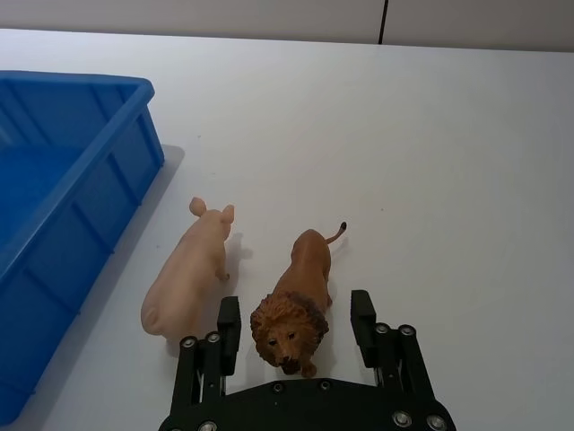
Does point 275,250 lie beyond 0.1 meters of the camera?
Yes.
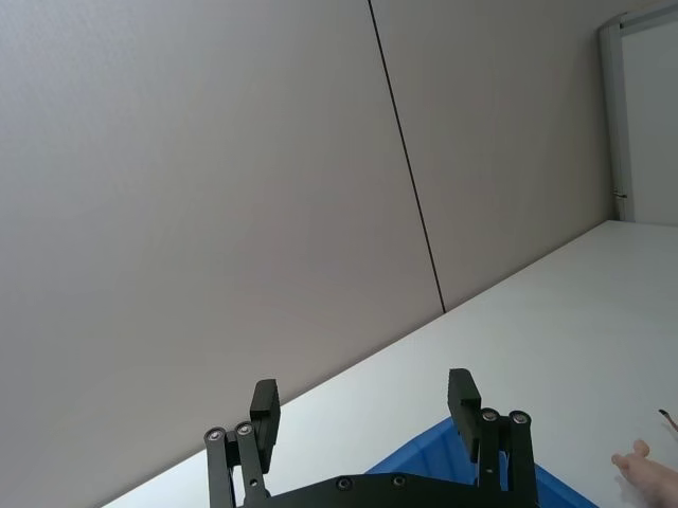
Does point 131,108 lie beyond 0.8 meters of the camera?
No.
